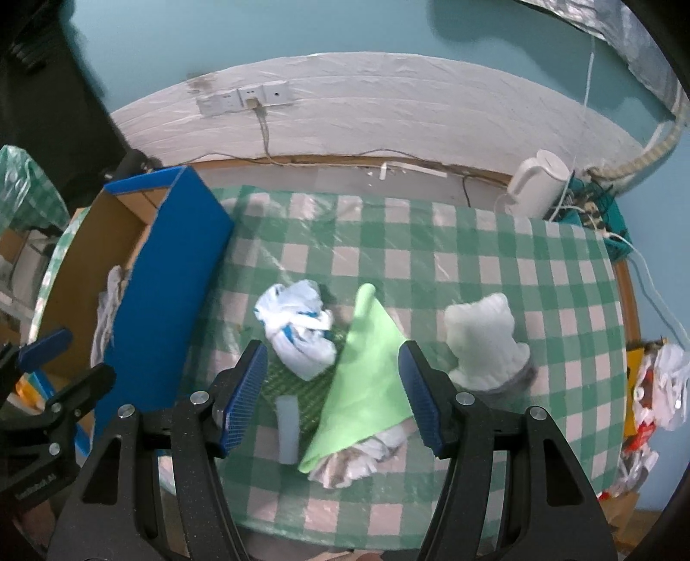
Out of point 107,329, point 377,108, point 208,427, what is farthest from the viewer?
point 377,108

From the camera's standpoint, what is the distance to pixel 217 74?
22.81 inches

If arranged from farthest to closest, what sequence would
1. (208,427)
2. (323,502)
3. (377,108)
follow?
(377,108)
(323,502)
(208,427)

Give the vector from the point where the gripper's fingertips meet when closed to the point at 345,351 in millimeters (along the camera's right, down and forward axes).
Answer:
(10, 33, 121)

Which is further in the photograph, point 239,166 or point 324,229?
point 239,166

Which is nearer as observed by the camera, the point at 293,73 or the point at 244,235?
the point at 244,235

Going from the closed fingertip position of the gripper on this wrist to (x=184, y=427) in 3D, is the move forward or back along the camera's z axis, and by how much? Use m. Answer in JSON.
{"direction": "back", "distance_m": 0.070}

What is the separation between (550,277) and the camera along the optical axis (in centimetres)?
27.0

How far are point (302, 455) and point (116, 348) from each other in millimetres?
197

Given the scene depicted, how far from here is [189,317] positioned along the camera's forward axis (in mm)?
260

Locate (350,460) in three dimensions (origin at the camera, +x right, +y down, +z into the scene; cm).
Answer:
(1.3, 14.6, 17.9)

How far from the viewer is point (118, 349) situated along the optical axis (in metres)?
0.162

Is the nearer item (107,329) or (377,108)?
(107,329)

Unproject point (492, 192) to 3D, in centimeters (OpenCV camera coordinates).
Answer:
(55.1, -30.4, 77.4)

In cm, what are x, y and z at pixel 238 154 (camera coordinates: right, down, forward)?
(-36.9, -48.6, 90.6)

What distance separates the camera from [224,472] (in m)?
0.205

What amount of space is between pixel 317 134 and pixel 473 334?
810 mm

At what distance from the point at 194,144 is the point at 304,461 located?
1105mm

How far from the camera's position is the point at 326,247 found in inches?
12.25

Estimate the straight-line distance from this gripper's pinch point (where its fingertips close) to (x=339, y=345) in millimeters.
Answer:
129

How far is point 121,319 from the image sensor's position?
166mm

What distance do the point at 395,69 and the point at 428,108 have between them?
0.518 feet

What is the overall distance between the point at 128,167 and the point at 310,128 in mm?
775

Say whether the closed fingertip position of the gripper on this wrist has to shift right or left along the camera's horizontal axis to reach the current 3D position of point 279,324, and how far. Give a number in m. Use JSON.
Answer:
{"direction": "left", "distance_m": 0.051}

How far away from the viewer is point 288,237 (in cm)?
31.6

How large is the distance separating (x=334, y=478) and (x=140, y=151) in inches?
49.97

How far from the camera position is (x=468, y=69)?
0.467 meters
